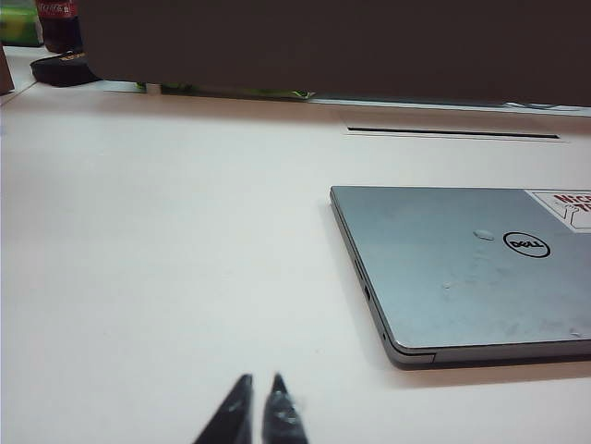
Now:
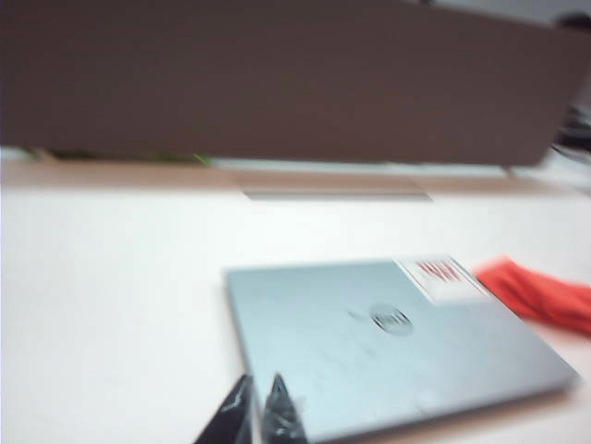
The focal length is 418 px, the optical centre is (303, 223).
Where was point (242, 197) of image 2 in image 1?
[346, 131]
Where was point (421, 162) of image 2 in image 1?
[548, 100]
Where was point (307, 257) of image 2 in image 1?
[420, 185]
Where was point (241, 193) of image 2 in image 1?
[345, 128]
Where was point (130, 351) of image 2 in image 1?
[242, 253]
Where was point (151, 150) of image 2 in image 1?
[255, 86]
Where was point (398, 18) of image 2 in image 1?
out of view
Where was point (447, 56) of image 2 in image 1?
out of view
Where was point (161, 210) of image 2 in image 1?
[265, 139]
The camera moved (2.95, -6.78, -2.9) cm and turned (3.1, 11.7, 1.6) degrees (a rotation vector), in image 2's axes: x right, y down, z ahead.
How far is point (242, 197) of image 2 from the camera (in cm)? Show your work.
Same point in image 1: (346, 131)
Lens distortion: small
Corrected for the turn = (346, 131) rotated by (-3.1, -11.7, -1.6) degrees = (258, 155)
Disparity in y = 155 - 197 = -42 px
Pixels from centre = 155 - 223 = -68 px
Depth = (focal length * move down - pixels from centre * move ahead) / disparity = (418 * (-6.78) - (-68) * (-2.9)) / (-42) = (-2834.04 - 197.2) / (-42) = -3031.24 / (-42) = 72.2 cm
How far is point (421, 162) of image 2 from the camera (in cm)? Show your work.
Same point in image 1: (548, 100)
Lens distortion: small
Corrected for the turn = (548, 100) rotated by (-3.1, -11.7, -1.6) degrees = (439, 129)
Disparity in y = 129 - 162 = -33 px
Pixels from centre = 129 - 223 = -94 px
Depth = (focal length * move down - pixels from centre * move ahead) / disparity = (418 * (-6.78) - (-94) * (-2.9)) / (-33) = (-2834.04 - 272.6) / (-33) = -3106.64 / (-33) = 94.1 cm
